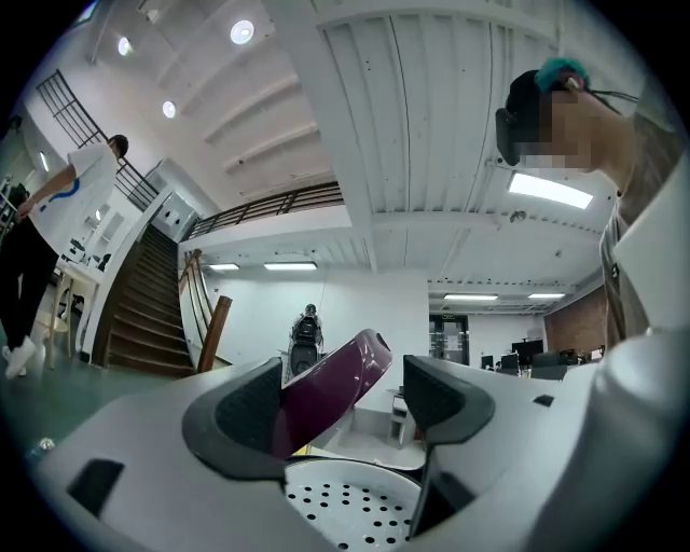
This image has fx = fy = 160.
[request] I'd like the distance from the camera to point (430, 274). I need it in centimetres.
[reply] roughly 316 cm
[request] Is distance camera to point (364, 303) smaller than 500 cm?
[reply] yes
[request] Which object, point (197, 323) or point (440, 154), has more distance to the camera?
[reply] point (197, 323)
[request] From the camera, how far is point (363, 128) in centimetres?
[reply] roughly 115 cm
